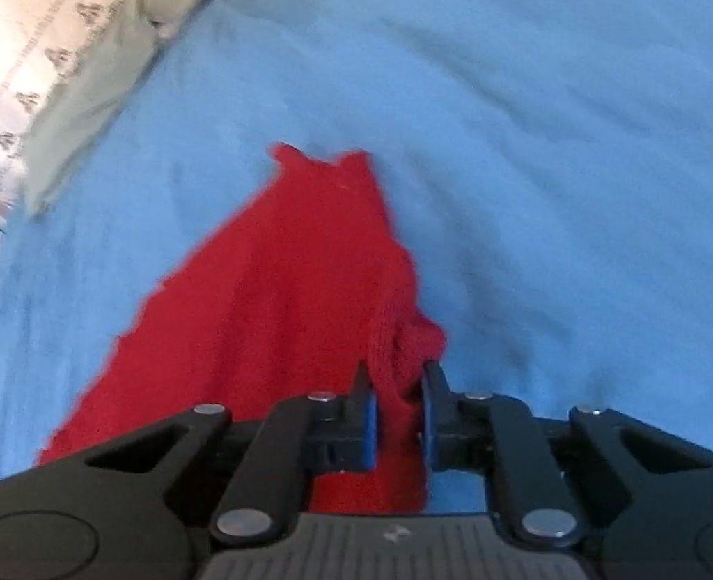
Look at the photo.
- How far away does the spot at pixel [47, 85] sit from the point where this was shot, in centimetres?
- It's about 113.4 cm away.
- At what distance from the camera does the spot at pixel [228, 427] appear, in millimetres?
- Maybe 90 mm.
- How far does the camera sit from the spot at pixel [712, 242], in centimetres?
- The spot at pixel [712, 242] sits about 12.4 cm away.
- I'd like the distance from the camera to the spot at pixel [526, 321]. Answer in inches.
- The spot at pixel [526, 321] sits about 6.2 in away.
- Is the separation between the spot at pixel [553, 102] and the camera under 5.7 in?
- nope
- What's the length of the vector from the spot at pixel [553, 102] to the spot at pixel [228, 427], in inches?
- approx 6.9 in
